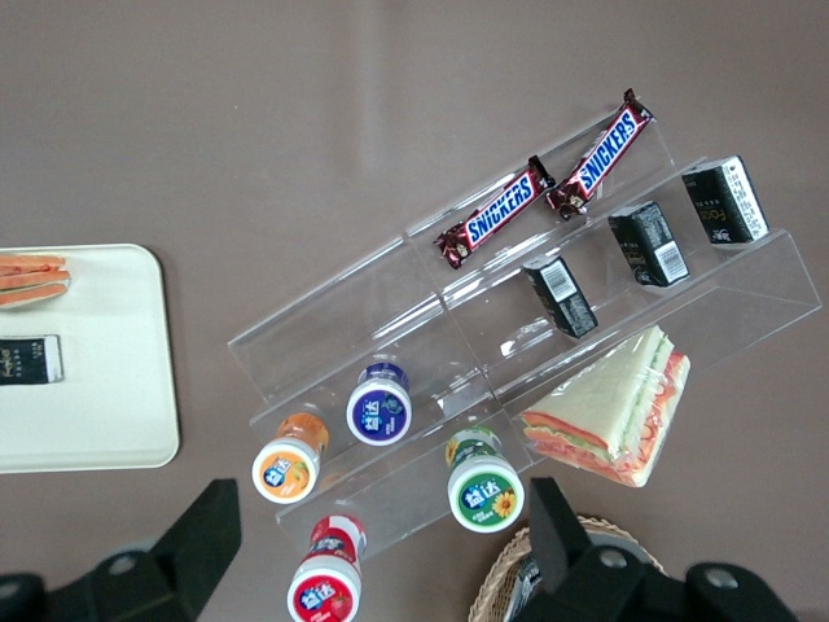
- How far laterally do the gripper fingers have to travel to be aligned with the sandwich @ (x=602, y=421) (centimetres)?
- 13.9 centimetres to the right, approximately.
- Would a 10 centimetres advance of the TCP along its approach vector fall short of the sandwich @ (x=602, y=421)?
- Yes.
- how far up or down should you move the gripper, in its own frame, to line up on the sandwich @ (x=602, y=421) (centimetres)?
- The gripper should go 5.1 centimetres down.
